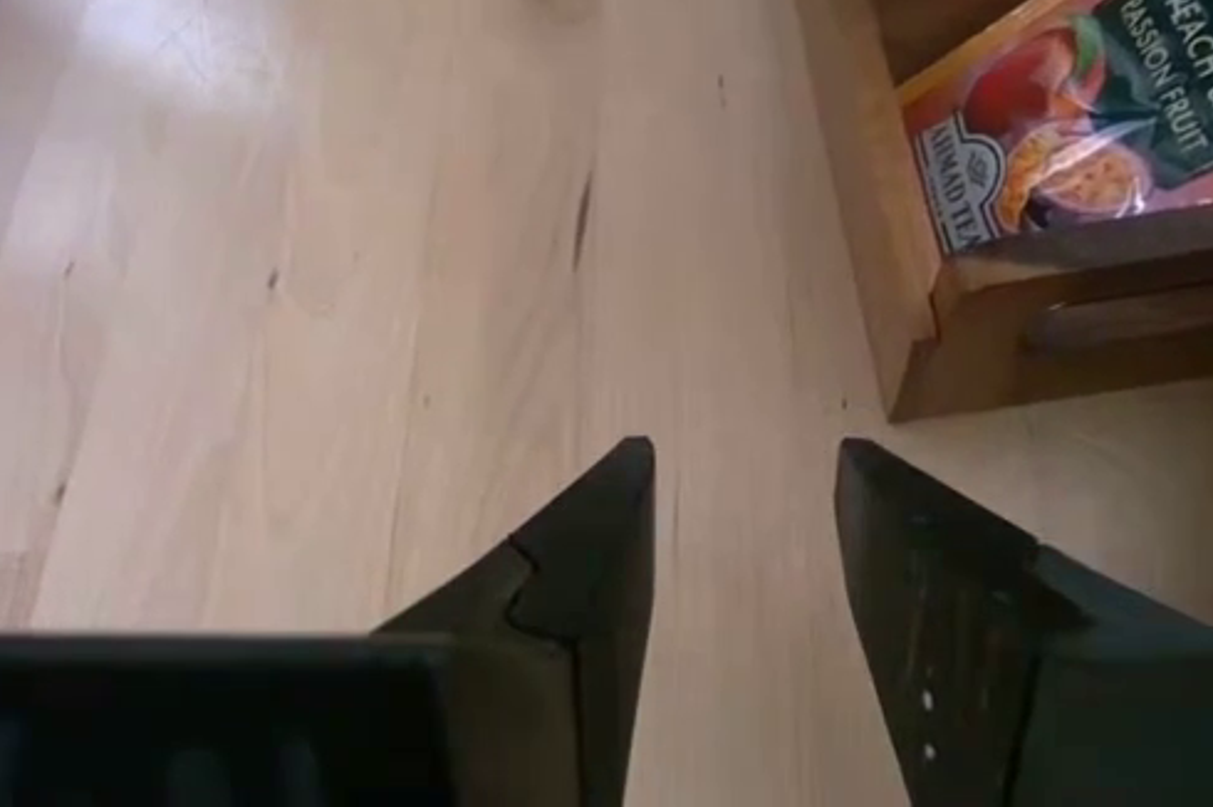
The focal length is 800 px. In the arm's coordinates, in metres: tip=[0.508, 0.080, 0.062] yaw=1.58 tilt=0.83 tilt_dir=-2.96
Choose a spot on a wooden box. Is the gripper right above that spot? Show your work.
Wooden box: pixel (1169, 295)
Going straight down, the gripper lands at: (773, 588)
Offset right in the image: about 0.069 m
Offset up in the image: about 0.035 m
Image right, in the arm's axes = (cos(yaw), sin(yaw)) = (cos(1.58), sin(1.58)) = (-0.009, 1.000)
Image up, in the arm's axes = (-sin(yaw), cos(yaw)) = (-1.000, -0.009)
Move = offset right * image right + offset up * image up = 0.069 * (-0.009, 1.000) + 0.035 * (-1.000, -0.009) = (-0.036, 0.069) m
New position = tip + move = (0.508, 0.080) + (-0.036, 0.069) = (0.472, 0.149) m
Distance to move = sqrt((-0.036)^2 + 0.069^2) = 0.078 m
Lined up (within 0.02 m)? 0.078 >= 0.02, so no
